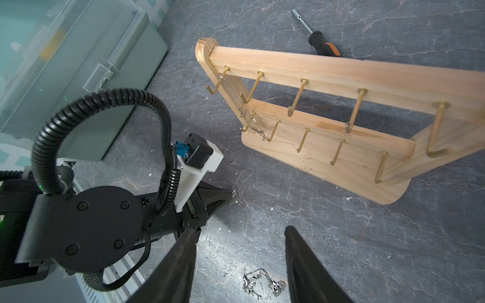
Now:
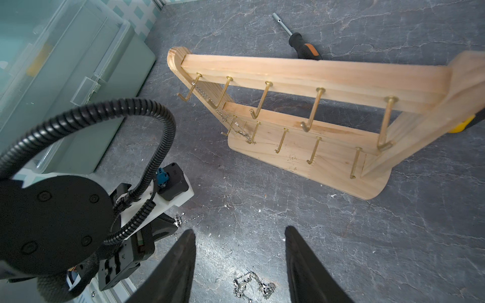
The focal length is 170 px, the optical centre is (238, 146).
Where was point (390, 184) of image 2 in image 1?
[408, 191]
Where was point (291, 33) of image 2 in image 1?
[311, 31]
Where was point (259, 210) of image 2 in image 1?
[271, 209]
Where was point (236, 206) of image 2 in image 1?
[248, 203]
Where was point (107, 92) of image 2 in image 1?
[119, 80]
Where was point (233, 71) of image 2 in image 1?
[267, 66]
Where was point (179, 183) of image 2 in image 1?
moved
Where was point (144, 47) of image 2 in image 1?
[158, 36]
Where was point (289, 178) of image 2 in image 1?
[303, 178]
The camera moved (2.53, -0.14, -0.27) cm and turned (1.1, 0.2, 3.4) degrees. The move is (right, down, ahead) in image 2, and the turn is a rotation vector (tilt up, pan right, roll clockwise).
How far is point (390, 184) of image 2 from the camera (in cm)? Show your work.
Match in image 1: (408, 191)
Lens distortion: small
With the camera's turn undone = (408, 191) rotated by (-1.1, -0.2, -3.4) degrees = (410, 184)
Disparity in x = 410 - 390 = 20 px
Pixels from centre = 410 - 238 = 172 px
Depth = (focal length * move right - pixels from centre * move ahead) / disparity = (170 * 2.53 - 172 * (-0.27)) / 20 = (430.1 - (-46.44)) / 20 = 476.54 / 20 = 23.8 cm
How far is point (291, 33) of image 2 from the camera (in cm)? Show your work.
Match in image 1: (311, 31)
Lens distortion: small, but non-square pixels can throw off triangulation
Estimated depth ~ 36.0 cm
